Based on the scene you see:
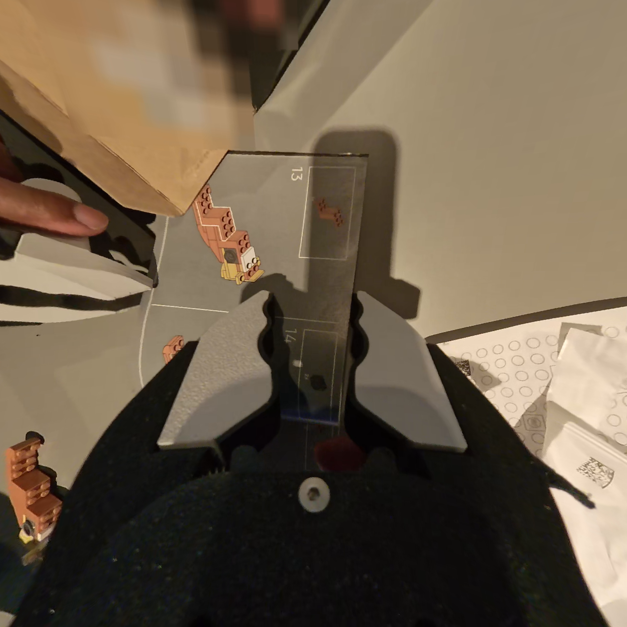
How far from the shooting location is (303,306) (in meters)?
0.142

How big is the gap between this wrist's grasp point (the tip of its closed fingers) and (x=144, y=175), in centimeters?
13.2

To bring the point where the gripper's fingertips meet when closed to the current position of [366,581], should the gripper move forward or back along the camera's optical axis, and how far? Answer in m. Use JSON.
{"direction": "back", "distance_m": 0.104}

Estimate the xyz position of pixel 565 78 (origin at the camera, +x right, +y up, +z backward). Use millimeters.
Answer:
(126, 117, -131)

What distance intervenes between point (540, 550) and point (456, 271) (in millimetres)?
135

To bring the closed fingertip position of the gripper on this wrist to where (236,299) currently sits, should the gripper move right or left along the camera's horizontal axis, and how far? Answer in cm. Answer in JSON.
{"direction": "left", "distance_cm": 4.3}

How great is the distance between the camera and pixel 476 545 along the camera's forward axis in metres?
0.044

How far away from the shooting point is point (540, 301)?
0.152 meters

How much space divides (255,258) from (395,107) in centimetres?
11.3

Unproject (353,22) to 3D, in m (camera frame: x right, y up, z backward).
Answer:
(0.021, 0.154, -0.139)

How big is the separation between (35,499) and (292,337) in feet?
0.890

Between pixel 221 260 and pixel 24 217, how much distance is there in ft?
0.269

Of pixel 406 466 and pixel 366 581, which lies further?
pixel 406 466

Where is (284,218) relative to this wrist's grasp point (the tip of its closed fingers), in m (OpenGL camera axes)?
(-0.016, 0.044, -0.006)

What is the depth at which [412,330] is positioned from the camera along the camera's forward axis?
100 mm

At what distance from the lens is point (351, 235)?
144 mm

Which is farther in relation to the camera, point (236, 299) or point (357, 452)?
point (236, 299)

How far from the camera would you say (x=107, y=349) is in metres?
0.199

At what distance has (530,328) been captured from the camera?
146mm

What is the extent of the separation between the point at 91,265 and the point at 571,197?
24.8cm

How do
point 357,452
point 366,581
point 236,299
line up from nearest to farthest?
point 366,581 < point 357,452 < point 236,299

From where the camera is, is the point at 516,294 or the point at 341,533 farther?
the point at 516,294

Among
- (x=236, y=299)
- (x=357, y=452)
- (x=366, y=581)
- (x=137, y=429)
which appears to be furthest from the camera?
(x=236, y=299)

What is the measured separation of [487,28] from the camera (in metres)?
0.132

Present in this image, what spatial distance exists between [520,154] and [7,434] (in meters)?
0.432

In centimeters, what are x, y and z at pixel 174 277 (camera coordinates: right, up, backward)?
(-8.3, 2.1, -15.6)

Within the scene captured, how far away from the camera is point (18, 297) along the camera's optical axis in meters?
0.134
